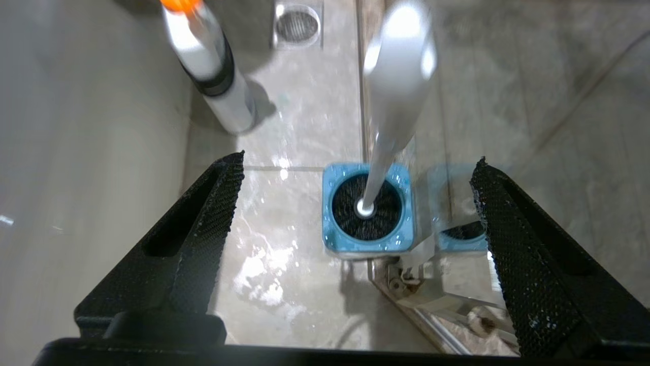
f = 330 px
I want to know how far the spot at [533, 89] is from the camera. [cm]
59.2
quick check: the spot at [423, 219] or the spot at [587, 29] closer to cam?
spot at [423, 219]
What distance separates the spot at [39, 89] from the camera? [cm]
25.2
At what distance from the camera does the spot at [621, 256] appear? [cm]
51.5
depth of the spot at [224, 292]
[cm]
50.5
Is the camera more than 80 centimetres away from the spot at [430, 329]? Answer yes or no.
no
